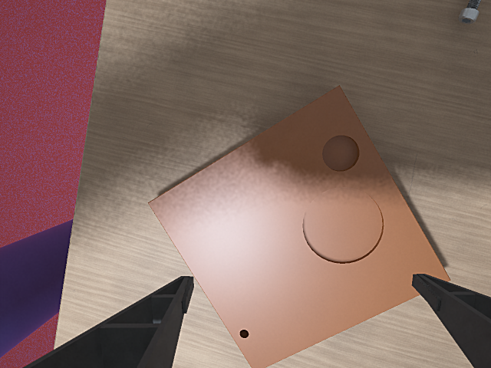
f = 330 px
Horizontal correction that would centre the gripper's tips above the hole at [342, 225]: 1.2 inches
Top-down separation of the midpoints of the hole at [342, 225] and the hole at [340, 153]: 1.8 inches
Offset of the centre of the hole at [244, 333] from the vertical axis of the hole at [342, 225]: 3.9 inches
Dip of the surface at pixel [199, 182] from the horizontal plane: 0°
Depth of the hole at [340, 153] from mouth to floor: 0.2 inches
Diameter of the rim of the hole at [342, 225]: 2.0 inches
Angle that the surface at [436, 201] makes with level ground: 0°
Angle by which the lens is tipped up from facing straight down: 11°
